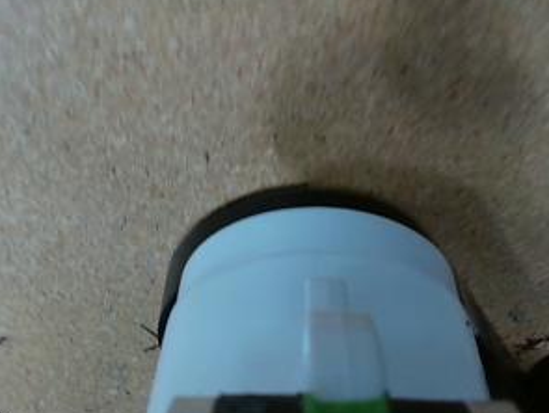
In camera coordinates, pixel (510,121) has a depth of 19.4 cm.
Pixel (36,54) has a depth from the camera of 17.7 cm.
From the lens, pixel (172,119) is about 19.3 cm away.
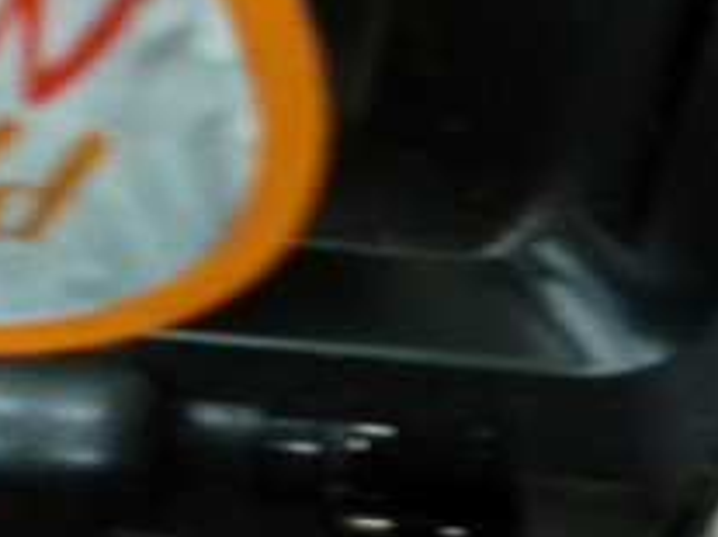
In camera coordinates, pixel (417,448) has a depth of 9.5 cm.
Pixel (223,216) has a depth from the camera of 6.0 cm.
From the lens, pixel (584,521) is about 9.6 cm away.
